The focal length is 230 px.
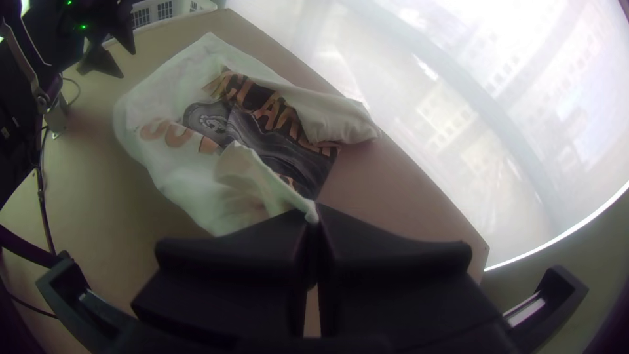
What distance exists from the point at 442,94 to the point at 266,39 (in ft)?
1.86

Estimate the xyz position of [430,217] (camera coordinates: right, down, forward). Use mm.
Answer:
(255, 149, 438)

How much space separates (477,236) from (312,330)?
1.572 ft

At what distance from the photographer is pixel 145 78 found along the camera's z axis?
0.41 m

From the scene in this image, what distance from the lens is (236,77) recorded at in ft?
1.43

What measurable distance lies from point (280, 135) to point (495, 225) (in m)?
0.80

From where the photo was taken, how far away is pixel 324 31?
758 mm

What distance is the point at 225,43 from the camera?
56.0 cm

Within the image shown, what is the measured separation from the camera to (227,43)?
0.56 meters

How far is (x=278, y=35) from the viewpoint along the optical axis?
921 millimetres

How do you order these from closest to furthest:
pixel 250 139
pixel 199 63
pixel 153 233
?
pixel 153 233
pixel 250 139
pixel 199 63

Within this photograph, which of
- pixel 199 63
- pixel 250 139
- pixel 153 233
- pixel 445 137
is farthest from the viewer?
pixel 445 137

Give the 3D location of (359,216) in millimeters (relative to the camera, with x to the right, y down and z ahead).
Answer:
(80, 119, 392)

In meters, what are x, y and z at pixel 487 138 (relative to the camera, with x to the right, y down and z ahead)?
(0.515, -0.035, 0.531)

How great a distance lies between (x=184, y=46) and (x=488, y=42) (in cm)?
83.3

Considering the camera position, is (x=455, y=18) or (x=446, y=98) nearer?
(x=455, y=18)

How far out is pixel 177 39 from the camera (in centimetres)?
52.9

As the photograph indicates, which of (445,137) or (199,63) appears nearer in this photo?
(199,63)

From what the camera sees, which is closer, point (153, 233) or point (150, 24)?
point (153, 233)

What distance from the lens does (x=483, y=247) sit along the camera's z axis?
43.3cm

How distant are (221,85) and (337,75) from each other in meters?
0.49

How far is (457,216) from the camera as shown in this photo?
465mm

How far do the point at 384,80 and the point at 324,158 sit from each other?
0.43m
